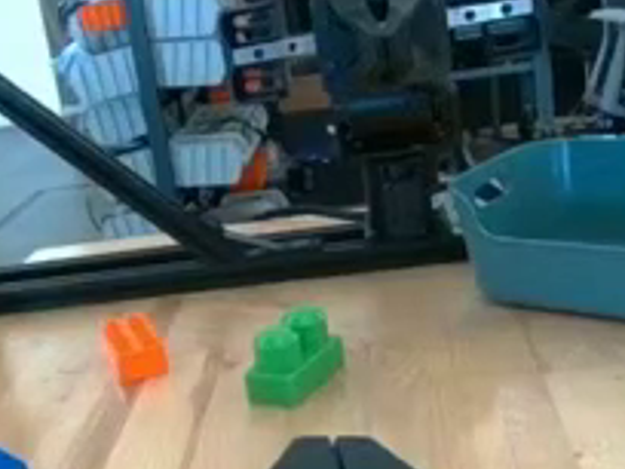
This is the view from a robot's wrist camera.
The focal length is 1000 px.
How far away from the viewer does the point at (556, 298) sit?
61.0 centimeters
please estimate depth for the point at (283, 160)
365.8 centimeters
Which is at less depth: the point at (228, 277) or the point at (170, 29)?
the point at (228, 277)
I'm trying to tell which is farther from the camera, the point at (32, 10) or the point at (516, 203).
the point at (32, 10)
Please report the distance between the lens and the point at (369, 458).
9.8 centimeters
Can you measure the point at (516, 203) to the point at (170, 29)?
237.3 centimeters
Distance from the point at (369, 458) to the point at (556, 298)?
53.1 centimeters
